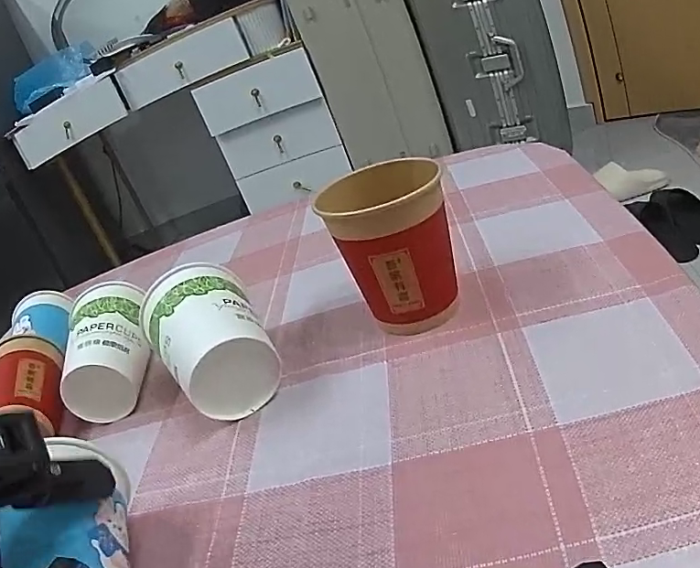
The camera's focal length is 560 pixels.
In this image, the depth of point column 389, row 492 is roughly 23 cm.
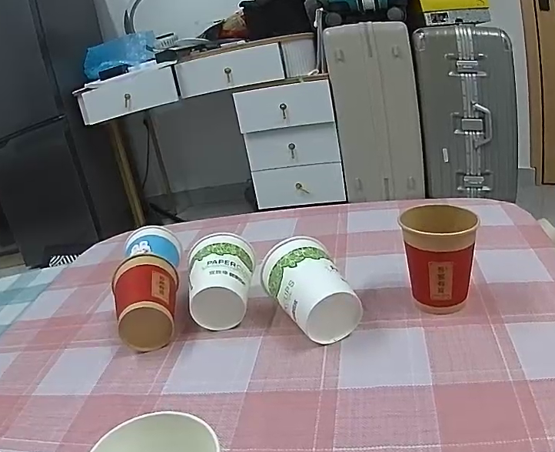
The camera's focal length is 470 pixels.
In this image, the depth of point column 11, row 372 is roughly 45 cm.
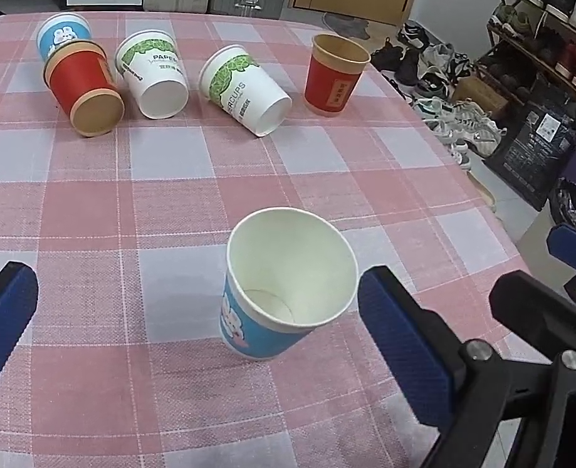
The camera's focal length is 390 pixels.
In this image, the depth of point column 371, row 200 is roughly 39 cm.
